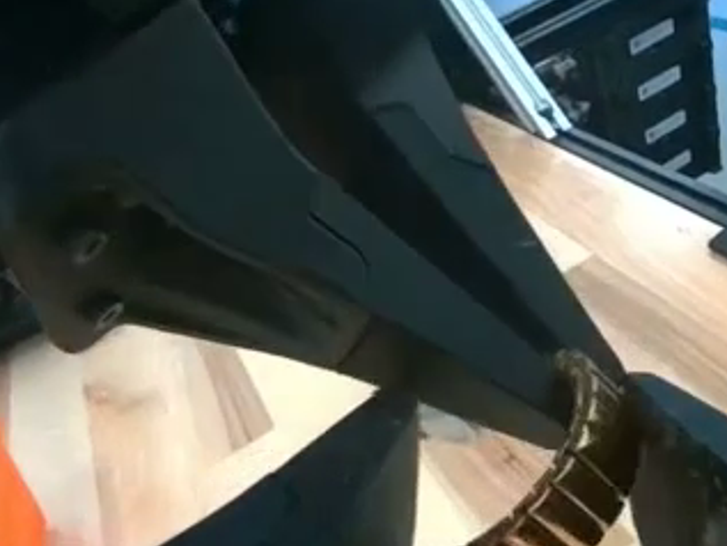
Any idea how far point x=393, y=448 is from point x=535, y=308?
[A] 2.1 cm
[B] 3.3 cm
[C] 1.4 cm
[B] 3.3 cm
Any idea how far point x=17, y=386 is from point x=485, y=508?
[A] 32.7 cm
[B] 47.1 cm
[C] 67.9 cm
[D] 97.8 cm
[A] 32.7 cm
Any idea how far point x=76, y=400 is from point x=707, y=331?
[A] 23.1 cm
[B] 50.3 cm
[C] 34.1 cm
[C] 34.1 cm
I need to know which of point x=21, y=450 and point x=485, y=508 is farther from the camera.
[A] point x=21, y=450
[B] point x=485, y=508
[A] point x=21, y=450
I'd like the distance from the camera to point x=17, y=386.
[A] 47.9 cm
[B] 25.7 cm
[A] 47.9 cm
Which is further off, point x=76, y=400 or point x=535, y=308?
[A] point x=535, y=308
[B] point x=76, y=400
[B] point x=76, y=400
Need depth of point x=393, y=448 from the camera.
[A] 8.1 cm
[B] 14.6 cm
[A] 8.1 cm
